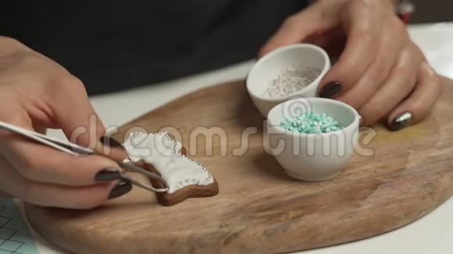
How far away does the small round bowl @ column 312, row 146 sit from the point where this was shot in cm? Answer: 57.6 cm
Could you estimate how far the spot at pixel column 385, row 119 is from the camera in cm? Answer: 67.5 cm
Tell me which of the spot at pixel column 190, row 51 and the spot at pixel column 449, row 216 sits nearer to the lens. Answer: the spot at pixel column 449, row 216
In the actual world, the gingerbread cookie @ column 170, row 167 is how far from the small round bowl @ column 312, row 146 in cm? Answer: 9.8 cm
How far back from the lens is the gingerbread cookie in cm? Answer: 59.6 cm
